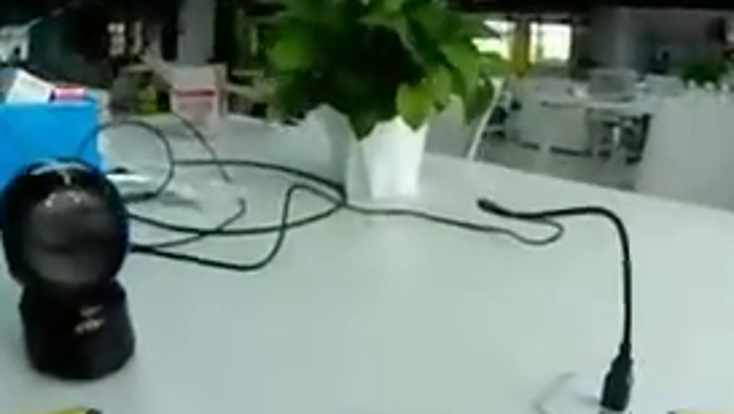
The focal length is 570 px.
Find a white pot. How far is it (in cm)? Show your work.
Location: (385, 159)
Opposite edges: (348, 161), (420, 161)
Size in pixels = 420 - 348 = 72 px
Real size ≈ 10.4 cm
Distance from the camera = focal length × real size / size in pixels = 570 × 10.4 / 72 = 82.3 cm
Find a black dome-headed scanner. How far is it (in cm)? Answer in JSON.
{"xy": [63, 211], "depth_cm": 30.5}
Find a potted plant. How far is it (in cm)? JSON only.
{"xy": [380, 52], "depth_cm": 72.5}
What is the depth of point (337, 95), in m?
0.753
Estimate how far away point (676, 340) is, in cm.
39.5
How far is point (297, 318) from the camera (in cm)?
43.2
